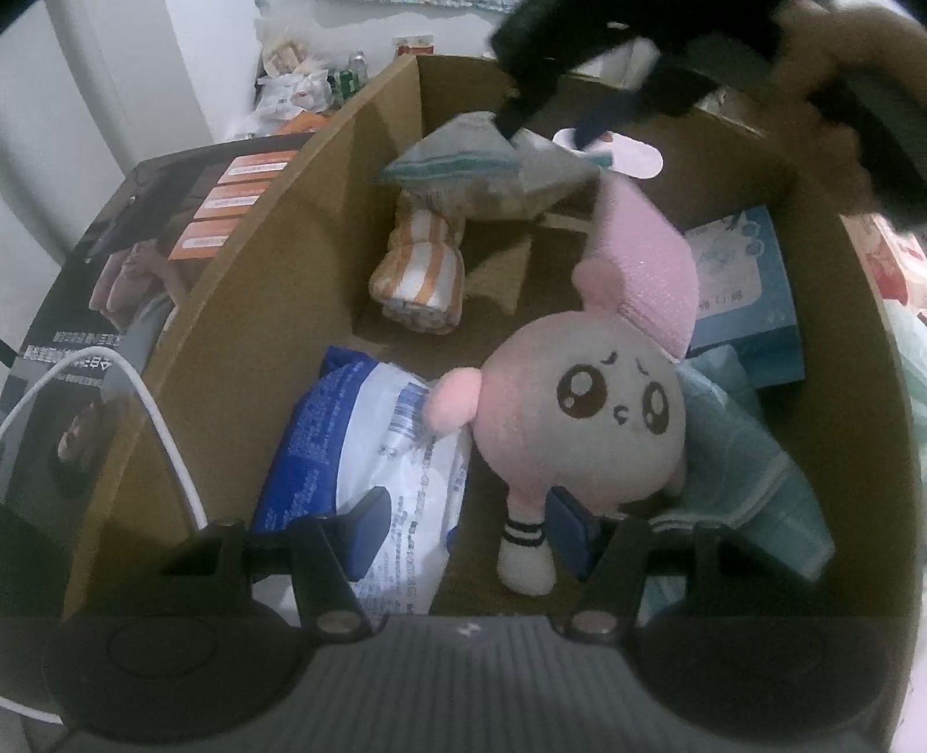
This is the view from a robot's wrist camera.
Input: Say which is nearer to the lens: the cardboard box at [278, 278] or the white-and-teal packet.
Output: cardboard box
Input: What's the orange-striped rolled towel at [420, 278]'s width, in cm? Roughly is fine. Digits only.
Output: 5
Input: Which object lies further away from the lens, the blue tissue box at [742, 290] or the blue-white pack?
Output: blue tissue box
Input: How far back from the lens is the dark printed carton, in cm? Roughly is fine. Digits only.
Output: 34
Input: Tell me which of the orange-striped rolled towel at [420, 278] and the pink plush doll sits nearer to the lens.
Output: pink plush doll
